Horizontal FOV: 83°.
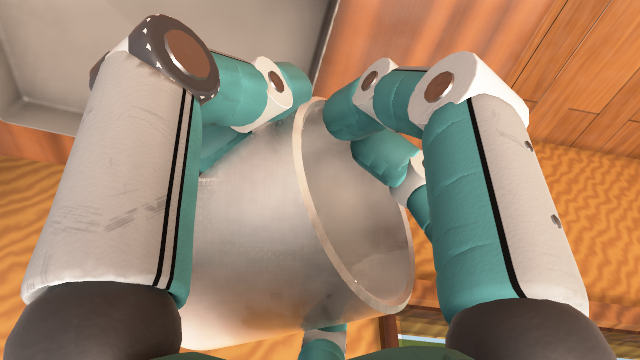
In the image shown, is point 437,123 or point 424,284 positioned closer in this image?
point 437,123

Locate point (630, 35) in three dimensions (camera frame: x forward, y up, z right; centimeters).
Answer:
(119.6, 47.4, 101.8)

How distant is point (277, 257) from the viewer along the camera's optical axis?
0.10 m

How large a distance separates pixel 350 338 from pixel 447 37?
2.089 ft

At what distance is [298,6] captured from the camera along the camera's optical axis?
387 mm

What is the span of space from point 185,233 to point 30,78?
547 millimetres

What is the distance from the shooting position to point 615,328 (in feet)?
2.96

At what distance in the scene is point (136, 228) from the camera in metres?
0.05

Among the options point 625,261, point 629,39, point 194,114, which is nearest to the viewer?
point 194,114

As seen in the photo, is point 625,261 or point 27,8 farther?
point 625,261

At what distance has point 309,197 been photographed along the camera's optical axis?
0.320 ft

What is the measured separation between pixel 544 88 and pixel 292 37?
1.28m

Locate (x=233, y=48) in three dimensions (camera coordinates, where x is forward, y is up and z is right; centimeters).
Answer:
(42.2, 15.2, -10.0)

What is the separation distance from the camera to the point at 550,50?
4.064 feet

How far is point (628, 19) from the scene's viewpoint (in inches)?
45.68

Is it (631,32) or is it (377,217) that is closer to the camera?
(377,217)

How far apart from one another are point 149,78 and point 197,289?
0.264ft

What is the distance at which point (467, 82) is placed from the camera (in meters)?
0.07

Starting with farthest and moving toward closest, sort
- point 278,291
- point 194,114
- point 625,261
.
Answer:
point 625,261 → point 278,291 → point 194,114

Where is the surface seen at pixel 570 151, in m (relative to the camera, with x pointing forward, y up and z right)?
(1.507, 0.118, 1.035)

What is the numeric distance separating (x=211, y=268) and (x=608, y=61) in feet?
5.26

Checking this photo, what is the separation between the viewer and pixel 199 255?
11.7cm

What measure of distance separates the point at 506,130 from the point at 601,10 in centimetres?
147.3
